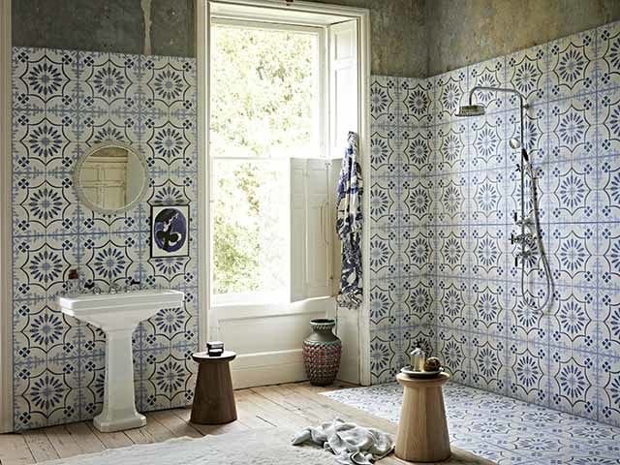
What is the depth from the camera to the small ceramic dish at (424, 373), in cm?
452.3
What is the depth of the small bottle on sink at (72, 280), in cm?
539.8
